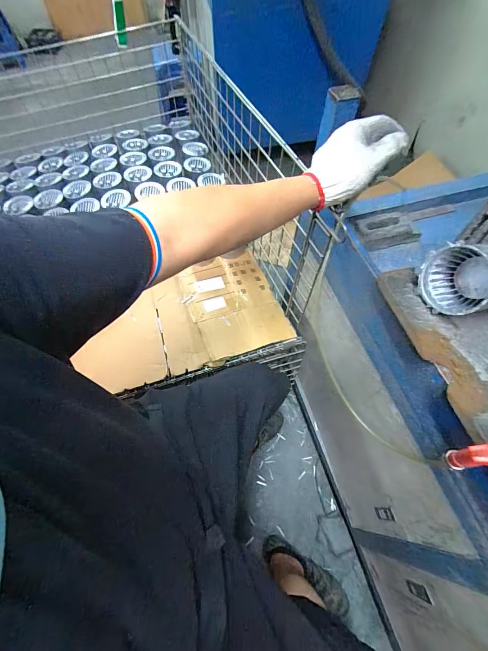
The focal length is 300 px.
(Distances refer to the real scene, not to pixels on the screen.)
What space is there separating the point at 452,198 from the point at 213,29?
6.949ft

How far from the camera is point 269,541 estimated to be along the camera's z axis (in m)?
0.972

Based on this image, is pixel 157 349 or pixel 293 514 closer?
pixel 157 349

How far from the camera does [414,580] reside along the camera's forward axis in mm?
631

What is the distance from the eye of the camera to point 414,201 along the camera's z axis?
74.4cm

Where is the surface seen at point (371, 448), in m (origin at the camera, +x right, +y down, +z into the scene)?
(0.270, 0.265, 0.666)

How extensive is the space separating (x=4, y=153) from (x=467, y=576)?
5.271ft

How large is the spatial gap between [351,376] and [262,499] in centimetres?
61.5

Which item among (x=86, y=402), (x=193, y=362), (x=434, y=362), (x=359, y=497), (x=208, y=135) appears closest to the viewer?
(x=86, y=402)

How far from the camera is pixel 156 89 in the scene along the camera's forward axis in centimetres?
102.1

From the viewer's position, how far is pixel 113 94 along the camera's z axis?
1.019 metres

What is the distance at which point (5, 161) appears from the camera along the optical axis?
39.03 inches

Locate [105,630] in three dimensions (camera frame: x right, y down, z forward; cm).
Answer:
(-10.9, 23.7, 22.6)

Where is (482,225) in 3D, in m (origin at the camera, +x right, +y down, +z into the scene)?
(0.370, -0.157, 0.496)

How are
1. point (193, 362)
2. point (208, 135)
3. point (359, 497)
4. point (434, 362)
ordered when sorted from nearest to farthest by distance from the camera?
1. point (434, 362)
2. point (193, 362)
3. point (359, 497)
4. point (208, 135)

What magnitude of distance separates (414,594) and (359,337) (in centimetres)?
53.8

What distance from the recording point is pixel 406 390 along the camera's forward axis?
0.503 m

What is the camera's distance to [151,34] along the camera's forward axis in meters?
0.892

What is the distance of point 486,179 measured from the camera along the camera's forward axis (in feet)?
2.468

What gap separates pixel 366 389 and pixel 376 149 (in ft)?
1.433

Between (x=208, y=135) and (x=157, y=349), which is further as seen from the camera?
(x=208, y=135)

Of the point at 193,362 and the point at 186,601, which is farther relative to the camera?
the point at 193,362

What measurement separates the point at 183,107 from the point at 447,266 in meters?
1.056
